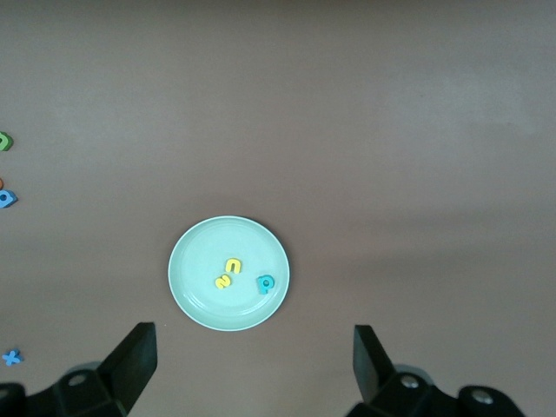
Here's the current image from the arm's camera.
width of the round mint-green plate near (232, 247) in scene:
19.6 centimetres
